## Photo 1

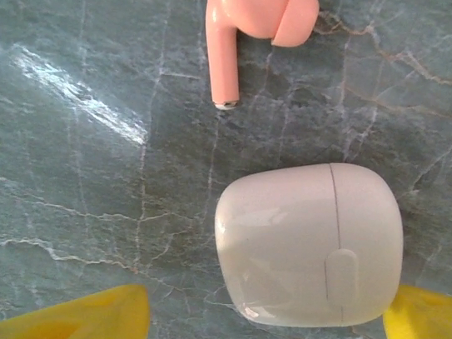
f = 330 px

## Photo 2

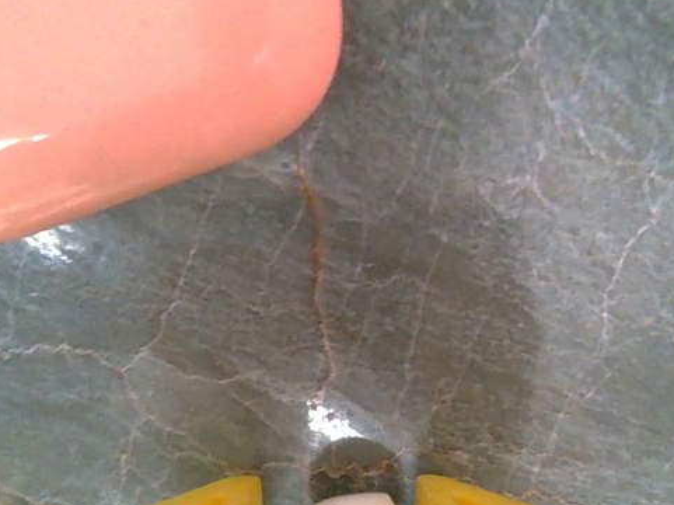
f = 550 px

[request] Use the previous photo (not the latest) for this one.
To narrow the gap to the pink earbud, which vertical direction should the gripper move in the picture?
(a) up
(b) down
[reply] a
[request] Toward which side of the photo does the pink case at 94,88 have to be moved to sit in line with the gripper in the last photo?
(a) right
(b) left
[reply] a
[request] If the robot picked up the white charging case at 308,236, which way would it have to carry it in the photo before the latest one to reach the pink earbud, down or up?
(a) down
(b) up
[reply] b
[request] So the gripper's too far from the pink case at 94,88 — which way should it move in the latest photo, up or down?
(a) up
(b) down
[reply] a
